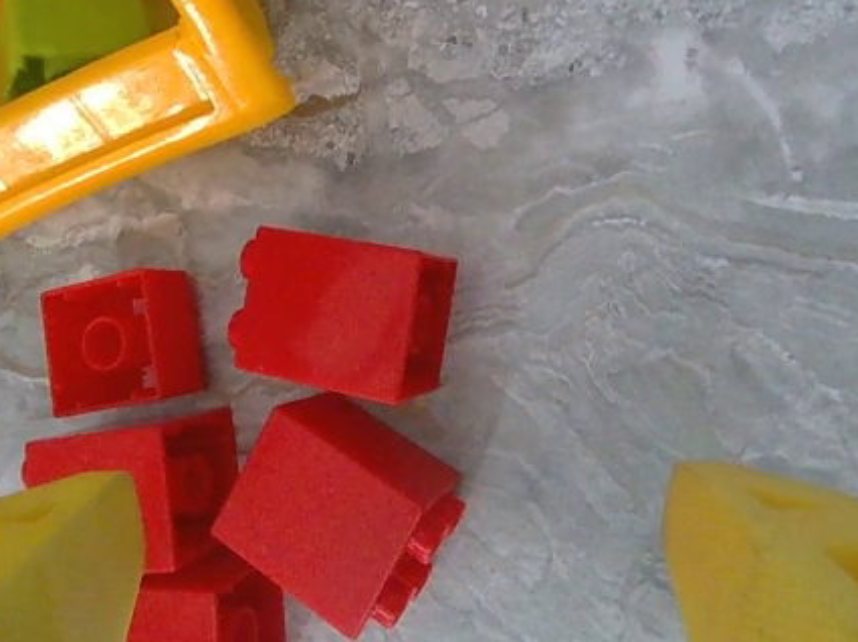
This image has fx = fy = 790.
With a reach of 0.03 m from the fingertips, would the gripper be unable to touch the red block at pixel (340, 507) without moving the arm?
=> Yep
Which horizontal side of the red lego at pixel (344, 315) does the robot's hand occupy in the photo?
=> Right
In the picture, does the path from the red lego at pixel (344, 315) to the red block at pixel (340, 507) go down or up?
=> Down
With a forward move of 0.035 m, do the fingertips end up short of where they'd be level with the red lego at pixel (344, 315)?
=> Yep
